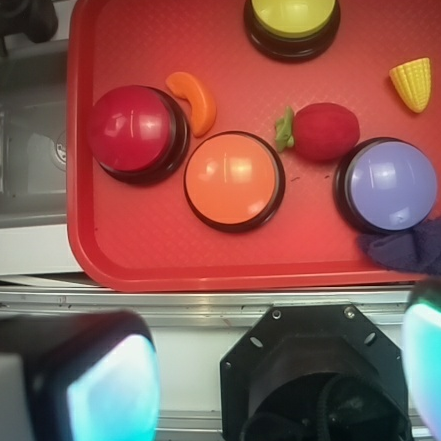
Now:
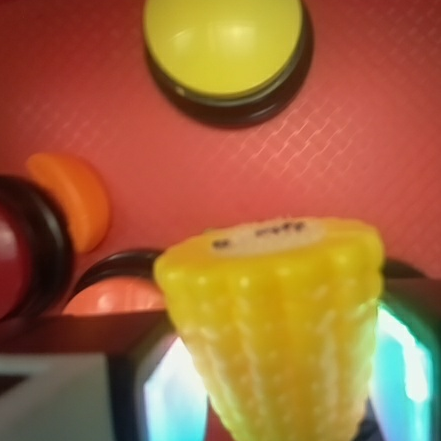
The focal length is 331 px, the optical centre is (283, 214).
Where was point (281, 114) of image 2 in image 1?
[321, 56]
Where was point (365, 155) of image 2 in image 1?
[372, 80]
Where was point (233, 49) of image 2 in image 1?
[299, 11]
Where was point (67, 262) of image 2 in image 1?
[187, 141]
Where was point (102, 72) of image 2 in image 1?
[214, 32]
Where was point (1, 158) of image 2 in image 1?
[145, 79]
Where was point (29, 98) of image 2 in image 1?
[167, 45]
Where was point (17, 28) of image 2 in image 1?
[159, 5]
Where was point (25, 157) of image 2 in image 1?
[162, 79]
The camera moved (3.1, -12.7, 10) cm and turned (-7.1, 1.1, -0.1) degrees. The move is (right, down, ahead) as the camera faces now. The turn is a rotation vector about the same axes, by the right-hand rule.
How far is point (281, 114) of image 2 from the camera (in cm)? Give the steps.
Match in image 1: (321, 56)
Lens distortion: small
Corrected for the turn = (321, 56) rotated by (7.1, -1.1, 0.1) degrees = (317, 3)
Shift in y = 3 − 114 = -111 px
Pixels from centre = 3 − 214 = -211 px
Depth = (focal length × move down − pixels from centre × move ahead) / shift = (331 × (-12.7) − (-211) × 10) / (-111) = (-4203.7 − (-2110)) / (-111) = -2093.7 / (-111) = 18.9 cm
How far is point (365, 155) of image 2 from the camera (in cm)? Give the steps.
Match in image 1: (372, 80)
Lens distortion: small
Corrected for the turn = (372, 80) rotated by (7.1, -1.1, 0.1) degrees = (371, 30)
Shift in y = 30 − 155 = -125 px
Pixels from centre = 30 − 214 = -184 px
Depth = (focal length × move down − pixels from centre × move ahead) / shift = (331 × (-12.7) − (-184) × 10) / (-125) = (-4203.7 − (-1840)) / (-125) = -2363.7 / (-125) = 18.9 cm
